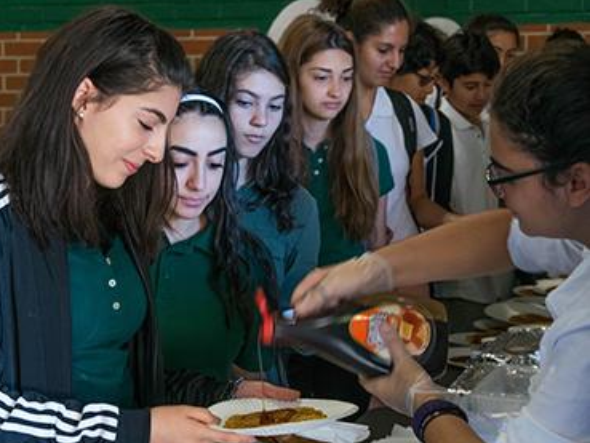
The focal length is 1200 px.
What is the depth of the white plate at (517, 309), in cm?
406.2
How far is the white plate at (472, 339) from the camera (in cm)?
368.8
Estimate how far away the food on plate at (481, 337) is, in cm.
371.1
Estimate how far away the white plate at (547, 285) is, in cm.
452.0
